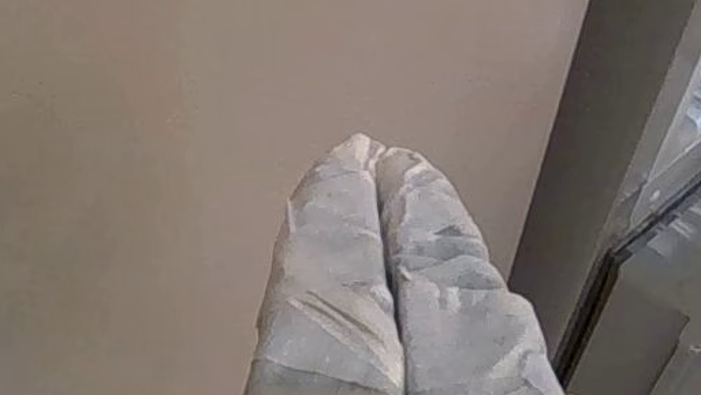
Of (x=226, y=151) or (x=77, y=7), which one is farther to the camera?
(x=226, y=151)

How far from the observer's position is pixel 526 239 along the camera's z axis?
47.3 cm

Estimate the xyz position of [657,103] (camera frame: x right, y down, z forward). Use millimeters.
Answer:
(126, -39, 383)

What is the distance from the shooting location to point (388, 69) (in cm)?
24.9

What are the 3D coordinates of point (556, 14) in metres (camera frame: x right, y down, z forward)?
(0.068, -0.061, 0.307)

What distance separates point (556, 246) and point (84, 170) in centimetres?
32.1

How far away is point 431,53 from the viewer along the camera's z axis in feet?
0.853

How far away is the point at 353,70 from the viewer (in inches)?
9.31

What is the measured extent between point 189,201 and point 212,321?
55mm

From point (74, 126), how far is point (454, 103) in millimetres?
144

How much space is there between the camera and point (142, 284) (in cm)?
22.2

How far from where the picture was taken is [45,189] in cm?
18.0

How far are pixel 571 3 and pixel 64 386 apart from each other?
8.03 inches

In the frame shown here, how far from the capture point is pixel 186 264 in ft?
0.759

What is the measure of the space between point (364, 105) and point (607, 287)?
0.861 feet

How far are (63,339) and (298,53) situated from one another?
0.089 metres

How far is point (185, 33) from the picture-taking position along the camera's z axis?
0.607 ft

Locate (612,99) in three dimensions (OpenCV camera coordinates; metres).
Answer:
(0.110, -0.042, 0.391)

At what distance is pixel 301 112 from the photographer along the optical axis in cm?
23.1
